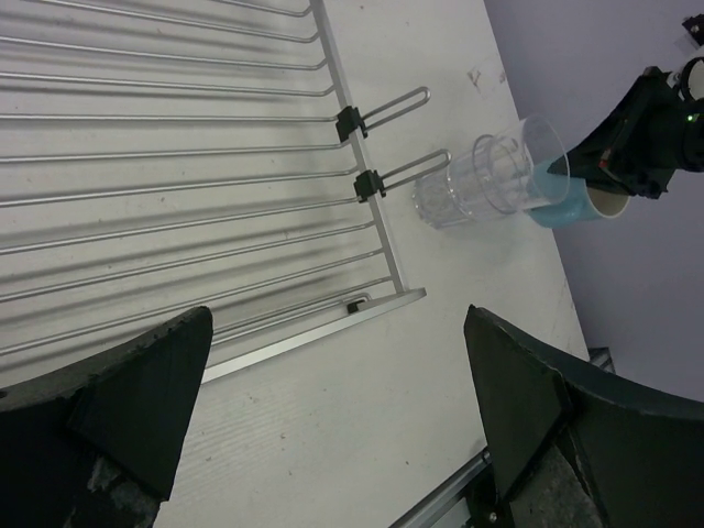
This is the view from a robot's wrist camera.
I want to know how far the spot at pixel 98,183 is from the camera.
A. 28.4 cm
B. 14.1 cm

A

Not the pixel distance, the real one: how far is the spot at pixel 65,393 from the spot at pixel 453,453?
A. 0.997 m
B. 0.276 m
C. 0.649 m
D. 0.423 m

D

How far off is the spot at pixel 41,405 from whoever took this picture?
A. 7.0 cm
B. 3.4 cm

A

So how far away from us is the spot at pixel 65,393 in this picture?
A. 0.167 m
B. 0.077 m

B

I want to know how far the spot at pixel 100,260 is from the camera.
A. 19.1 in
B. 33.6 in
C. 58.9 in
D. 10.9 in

D

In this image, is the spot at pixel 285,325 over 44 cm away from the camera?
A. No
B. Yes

A

